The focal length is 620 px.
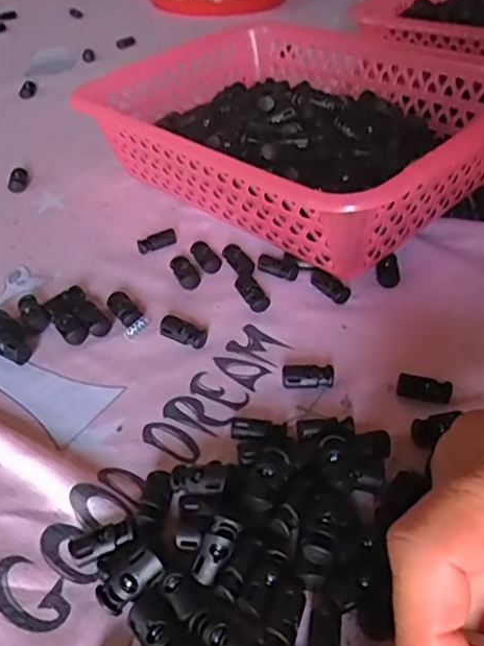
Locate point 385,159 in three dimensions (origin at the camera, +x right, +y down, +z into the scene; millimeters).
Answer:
(98, -112, 423)

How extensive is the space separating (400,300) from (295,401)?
10.6cm

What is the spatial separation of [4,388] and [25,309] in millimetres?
59

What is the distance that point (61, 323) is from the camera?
1.219 ft

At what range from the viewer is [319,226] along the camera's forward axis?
0.357 meters

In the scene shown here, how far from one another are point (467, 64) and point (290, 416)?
0.956 feet

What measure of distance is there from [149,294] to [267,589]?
21.4 centimetres

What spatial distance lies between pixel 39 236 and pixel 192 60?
8.12 inches

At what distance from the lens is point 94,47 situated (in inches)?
30.65

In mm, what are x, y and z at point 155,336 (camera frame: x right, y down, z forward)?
(-50, 8, 366)

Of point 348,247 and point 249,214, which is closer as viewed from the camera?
point 348,247

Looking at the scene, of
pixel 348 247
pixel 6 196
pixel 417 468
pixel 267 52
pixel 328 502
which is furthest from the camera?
pixel 267 52

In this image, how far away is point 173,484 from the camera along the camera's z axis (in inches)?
10.93

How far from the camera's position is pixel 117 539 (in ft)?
0.847

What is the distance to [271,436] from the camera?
298 millimetres

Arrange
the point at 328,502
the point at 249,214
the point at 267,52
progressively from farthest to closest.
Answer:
the point at 267,52 → the point at 249,214 → the point at 328,502

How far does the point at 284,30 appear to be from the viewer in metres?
0.542

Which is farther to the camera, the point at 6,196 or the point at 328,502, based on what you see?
the point at 6,196

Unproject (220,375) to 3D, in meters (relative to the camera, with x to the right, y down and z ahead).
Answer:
(-0.012, 0.029, 0.343)

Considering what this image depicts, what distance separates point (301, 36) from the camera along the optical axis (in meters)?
0.525

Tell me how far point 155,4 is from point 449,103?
2.035 feet

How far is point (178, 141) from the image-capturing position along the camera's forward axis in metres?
0.404

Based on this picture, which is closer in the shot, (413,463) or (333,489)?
(333,489)
